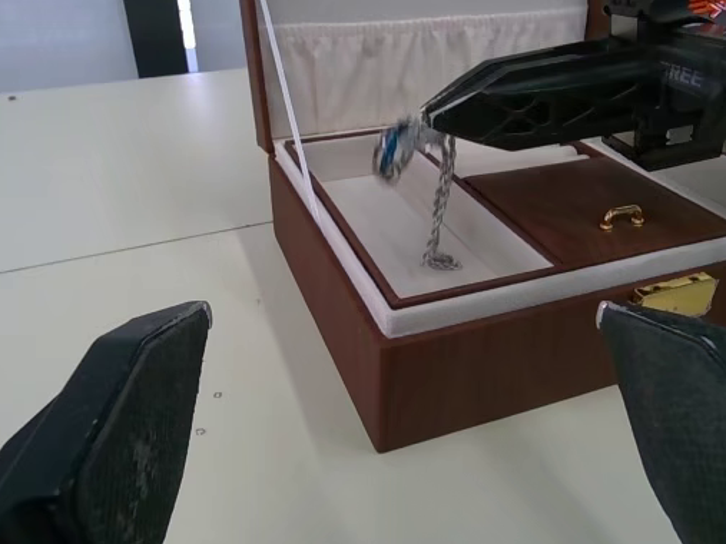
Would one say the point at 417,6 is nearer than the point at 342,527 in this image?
No

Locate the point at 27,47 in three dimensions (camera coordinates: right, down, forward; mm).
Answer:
(-451, -301, 745)

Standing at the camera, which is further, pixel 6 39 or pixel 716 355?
pixel 6 39

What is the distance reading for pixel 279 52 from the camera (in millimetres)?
308

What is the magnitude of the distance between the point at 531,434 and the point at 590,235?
0.252 feet

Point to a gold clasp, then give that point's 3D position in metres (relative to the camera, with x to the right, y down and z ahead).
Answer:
(679,292), at (0.113, 0.007, 0.202)

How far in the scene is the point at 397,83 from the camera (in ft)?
1.097

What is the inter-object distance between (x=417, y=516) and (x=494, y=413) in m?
0.050

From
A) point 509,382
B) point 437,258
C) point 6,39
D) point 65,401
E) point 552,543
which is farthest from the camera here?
point 6,39

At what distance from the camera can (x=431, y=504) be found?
0.595 ft

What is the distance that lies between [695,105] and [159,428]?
179 millimetres

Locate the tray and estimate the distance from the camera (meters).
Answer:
[586, 202], 0.235 meters

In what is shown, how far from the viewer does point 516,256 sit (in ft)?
0.702

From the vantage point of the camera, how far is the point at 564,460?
196mm

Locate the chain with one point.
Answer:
(438, 209)

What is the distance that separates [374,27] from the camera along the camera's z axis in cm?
32.1

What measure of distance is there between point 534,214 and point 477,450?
0.094 metres

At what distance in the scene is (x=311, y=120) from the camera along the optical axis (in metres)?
0.324

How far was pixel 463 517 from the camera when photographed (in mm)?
177

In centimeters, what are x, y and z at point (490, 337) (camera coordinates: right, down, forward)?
(4.2, 2.2, 18.8)
